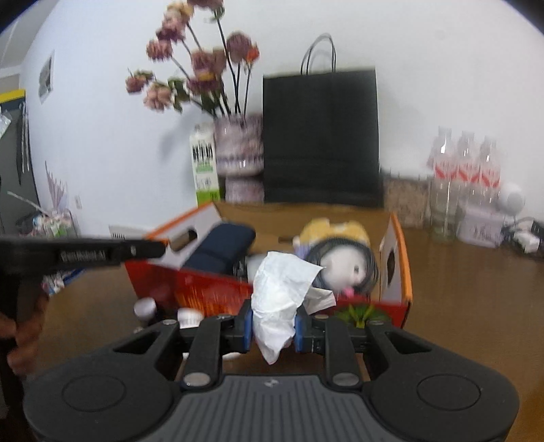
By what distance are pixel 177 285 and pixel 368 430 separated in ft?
0.826

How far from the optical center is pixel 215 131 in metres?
0.567

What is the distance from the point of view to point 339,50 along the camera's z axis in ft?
1.501

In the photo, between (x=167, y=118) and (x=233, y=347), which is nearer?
(x=233, y=347)

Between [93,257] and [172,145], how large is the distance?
31.11 inches

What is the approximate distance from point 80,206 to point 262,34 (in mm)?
1426

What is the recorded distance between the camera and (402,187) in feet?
1.481

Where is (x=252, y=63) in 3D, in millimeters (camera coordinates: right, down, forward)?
(-36, -326, 366)

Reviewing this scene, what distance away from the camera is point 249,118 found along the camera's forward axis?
52.6cm

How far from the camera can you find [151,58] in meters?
0.444

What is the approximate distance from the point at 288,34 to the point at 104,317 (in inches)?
28.32

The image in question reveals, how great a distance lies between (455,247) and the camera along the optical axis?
38.8 centimetres

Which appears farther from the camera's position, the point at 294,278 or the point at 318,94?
the point at 318,94

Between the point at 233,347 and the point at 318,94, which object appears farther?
the point at 318,94

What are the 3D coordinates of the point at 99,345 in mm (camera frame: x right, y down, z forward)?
(-205, 118, 230)

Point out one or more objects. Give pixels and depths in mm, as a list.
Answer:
- crumpled white tissue (282, 292): 123 mm

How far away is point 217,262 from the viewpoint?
0.309 m

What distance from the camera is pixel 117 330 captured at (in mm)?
257
